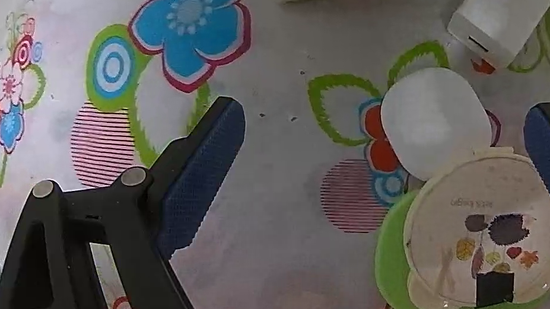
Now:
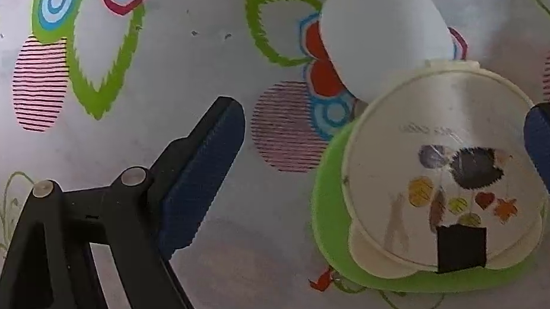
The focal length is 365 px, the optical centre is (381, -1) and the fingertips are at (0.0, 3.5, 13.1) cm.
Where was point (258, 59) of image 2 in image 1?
[322, 139]
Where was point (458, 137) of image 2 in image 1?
[495, 207]
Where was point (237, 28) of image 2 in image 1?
[302, 111]
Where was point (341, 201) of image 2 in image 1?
[402, 257]
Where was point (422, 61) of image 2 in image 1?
[468, 150]
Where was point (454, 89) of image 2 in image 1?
[493, 172]
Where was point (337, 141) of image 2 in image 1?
[396, 209]
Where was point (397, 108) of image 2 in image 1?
[449, 188]
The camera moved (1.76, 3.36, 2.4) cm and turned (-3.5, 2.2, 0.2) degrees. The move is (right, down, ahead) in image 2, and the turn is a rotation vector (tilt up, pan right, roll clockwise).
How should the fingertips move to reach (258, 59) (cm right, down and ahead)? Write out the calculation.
Match in image 1: (322, 139)
Lens distortion: too large to triangulate
Depth ≈ 14.8 cm
Right of the camera ≈ -5.3 cm
Down from the camera ≈ 2.5 cm
Offset = (right, down, depth) − fingertips = (-5.3, 2.5, 14.8) − (0.0, 3.5, 13.1) = (-5.3, -1.0, 1.7) cm
Would the fingertips close on that exact spot? no
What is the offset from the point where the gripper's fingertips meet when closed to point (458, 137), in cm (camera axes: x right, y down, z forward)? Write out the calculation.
Match in image 1: (495, 207)
Lens distortion: too large to triangulate
Depth ≈ 11.3 cm
Right of the camera ≈ 2.5 cm
Down from the camera ≈ 4.6 cm
Offset = (right, down, depth) − fingertips = (2.5, 4.6, 11.3) − (0.0, 3.5, 13.1) = (2.5, 1.1, -1.8) cm
Would the fingertips close on that exact spot? maybe
